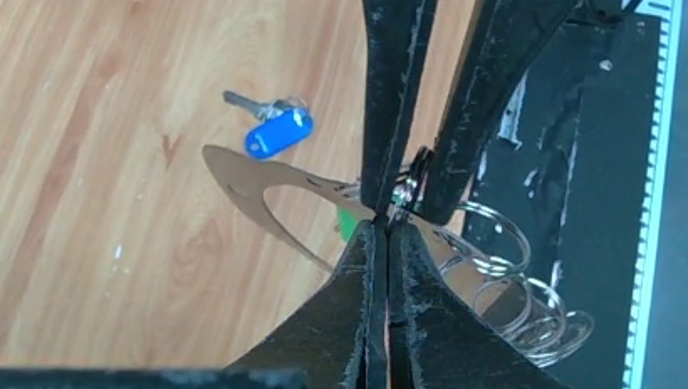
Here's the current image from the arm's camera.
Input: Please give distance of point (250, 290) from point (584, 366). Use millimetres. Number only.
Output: 217
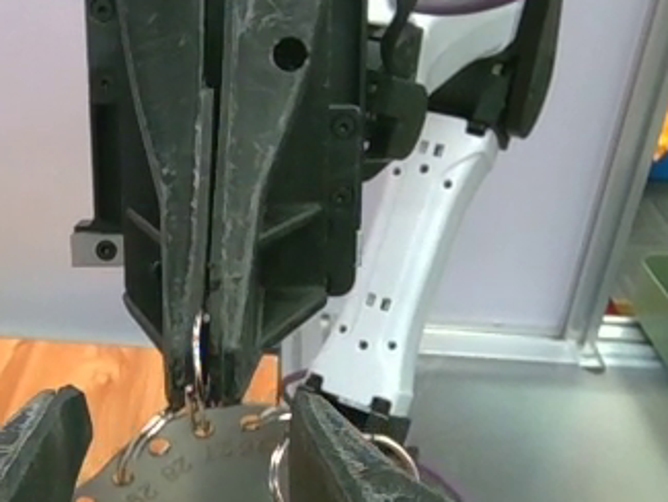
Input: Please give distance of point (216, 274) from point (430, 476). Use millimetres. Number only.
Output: 609
